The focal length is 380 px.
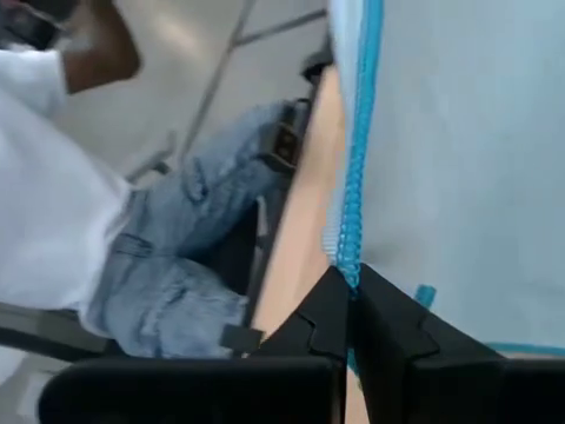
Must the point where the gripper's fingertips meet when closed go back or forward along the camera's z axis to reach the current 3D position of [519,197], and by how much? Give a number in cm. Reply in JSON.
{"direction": "forward", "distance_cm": 18.7}

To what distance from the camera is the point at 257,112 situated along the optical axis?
0.83 meters

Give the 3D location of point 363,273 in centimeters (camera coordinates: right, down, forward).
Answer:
(2.1, 1.6, 9.6)

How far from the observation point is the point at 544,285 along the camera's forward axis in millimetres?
262

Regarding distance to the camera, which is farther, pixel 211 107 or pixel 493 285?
pixel 211 107

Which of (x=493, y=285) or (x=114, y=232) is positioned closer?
(x=493, y=285)

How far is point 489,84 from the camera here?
13.09 inches

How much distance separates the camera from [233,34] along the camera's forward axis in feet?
8.30

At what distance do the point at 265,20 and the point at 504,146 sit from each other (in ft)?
7.78

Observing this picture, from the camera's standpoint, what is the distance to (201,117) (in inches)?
92.49

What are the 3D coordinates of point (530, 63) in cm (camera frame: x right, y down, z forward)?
(22.1, -13.3, 32.2)

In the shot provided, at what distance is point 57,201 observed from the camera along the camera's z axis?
872 mm

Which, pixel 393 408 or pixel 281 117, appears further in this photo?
pixel 281 117

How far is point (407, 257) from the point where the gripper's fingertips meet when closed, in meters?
0.23

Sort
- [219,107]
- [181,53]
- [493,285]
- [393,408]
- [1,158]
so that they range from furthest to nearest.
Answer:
[181,53] → [219,107] → [1,158] → [493,285] → [393,408]

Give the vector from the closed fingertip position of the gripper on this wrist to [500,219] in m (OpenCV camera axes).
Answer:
(0.159, -0.013, 0.188)

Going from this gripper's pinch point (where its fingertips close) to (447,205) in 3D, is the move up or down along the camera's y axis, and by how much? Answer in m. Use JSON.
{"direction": "up", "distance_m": 0.025}

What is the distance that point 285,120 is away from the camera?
1.555 ft

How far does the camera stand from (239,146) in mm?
839

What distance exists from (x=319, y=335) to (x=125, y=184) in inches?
42.08

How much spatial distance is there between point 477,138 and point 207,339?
530mm

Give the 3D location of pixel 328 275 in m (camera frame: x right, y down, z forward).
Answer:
(0.012, 0.016, 0.096)

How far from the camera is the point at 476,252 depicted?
11.72 inches

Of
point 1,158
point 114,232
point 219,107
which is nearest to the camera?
point 1,158

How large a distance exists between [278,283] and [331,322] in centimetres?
34.7

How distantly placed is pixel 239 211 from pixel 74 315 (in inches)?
19.72

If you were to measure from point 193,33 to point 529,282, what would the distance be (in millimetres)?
3124
